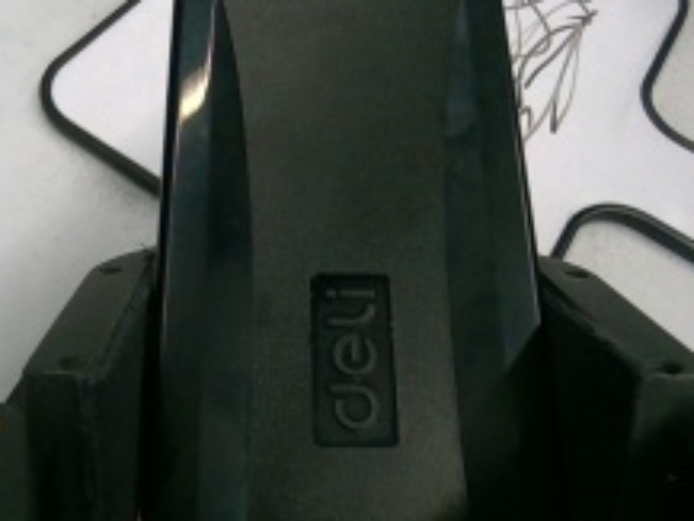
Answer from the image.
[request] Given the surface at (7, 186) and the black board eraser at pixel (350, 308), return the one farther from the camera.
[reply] The surface at (7, 186) is deeper.
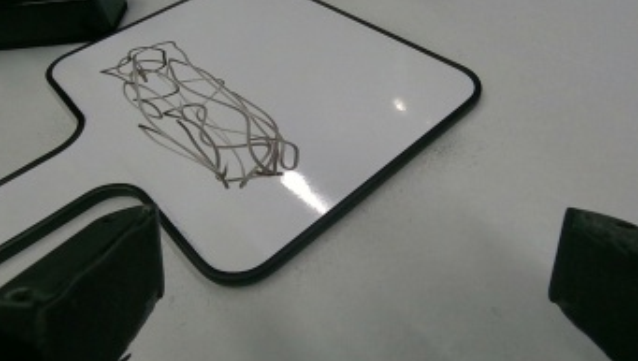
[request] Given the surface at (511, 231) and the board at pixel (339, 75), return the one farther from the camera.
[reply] The board at pixel (339, 75) is deeper.
